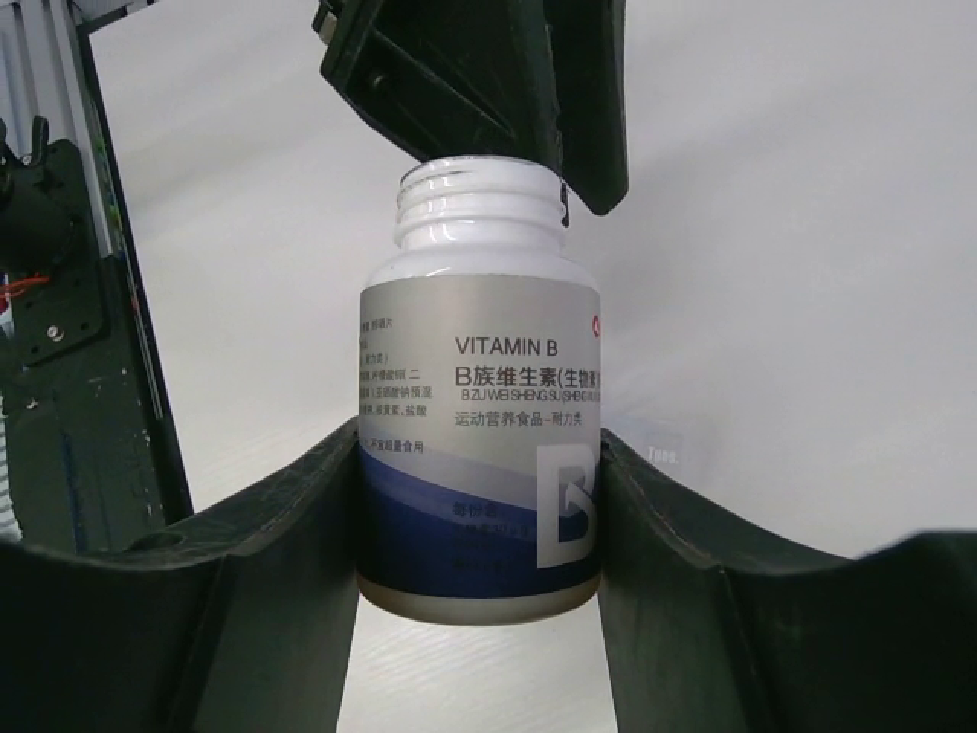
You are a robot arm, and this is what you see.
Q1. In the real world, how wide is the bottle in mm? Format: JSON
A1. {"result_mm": 45}

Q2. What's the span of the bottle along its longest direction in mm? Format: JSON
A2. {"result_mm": 83}

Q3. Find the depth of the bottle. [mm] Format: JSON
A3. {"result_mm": 103}

